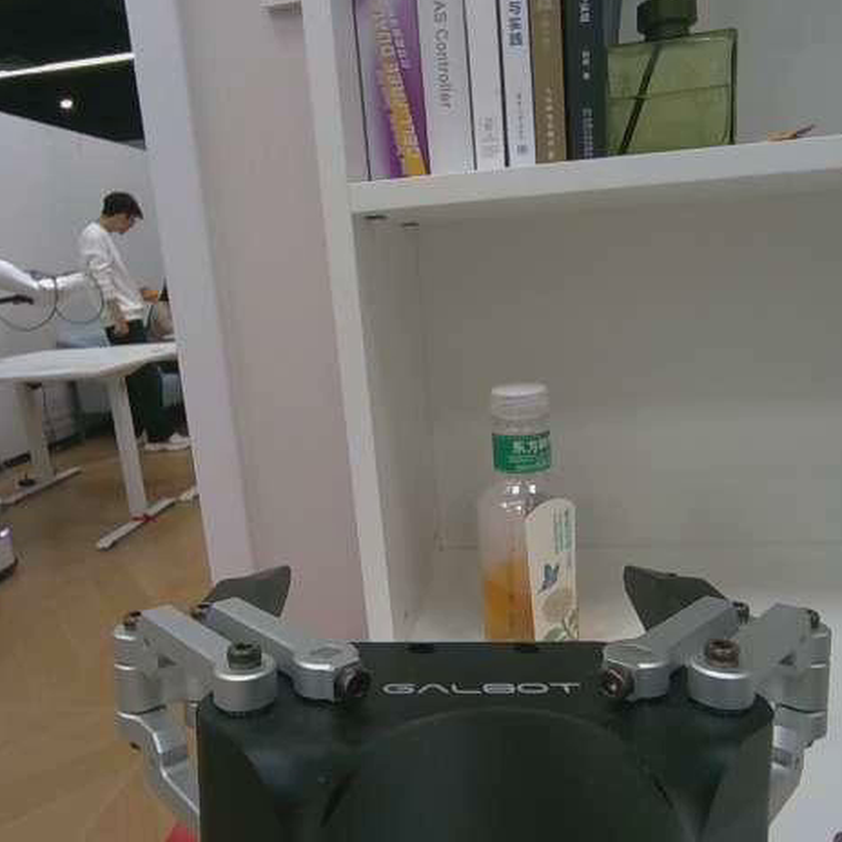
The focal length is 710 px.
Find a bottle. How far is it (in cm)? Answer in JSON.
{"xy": [527, 518], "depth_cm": 48.2}
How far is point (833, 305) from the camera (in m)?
0.63
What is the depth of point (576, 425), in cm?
69.2
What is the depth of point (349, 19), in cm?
46.4
